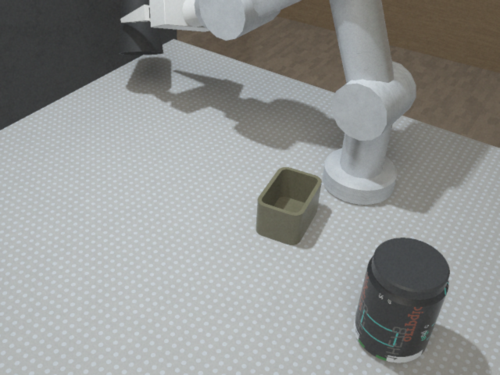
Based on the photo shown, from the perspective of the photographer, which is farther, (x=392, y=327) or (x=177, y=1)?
(x=177, y=1)

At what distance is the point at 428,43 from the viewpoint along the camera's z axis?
3.022 metres

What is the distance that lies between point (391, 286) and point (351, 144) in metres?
0.297

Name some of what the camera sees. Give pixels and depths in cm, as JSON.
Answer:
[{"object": "bin", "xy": [291, 198], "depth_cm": 86.2}]

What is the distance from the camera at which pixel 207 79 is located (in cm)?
114.9

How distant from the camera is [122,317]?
2.236 ft

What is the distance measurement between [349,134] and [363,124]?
3.0 centimetres

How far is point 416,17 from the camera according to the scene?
2.982m

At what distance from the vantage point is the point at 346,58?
77.0cm

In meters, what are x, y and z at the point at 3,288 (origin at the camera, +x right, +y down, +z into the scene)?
(-0.303, 0.125, 0.709)

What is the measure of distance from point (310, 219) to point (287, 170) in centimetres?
7.9

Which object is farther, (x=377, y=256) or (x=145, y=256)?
(x=145, y=256)

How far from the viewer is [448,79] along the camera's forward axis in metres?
2.846

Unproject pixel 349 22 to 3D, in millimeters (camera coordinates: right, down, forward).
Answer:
(128, -212, 738)

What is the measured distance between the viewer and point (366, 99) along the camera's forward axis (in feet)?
2.503

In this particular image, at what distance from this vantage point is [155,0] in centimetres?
89.9

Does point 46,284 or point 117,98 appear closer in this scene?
point 46,284

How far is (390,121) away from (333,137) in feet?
0.773
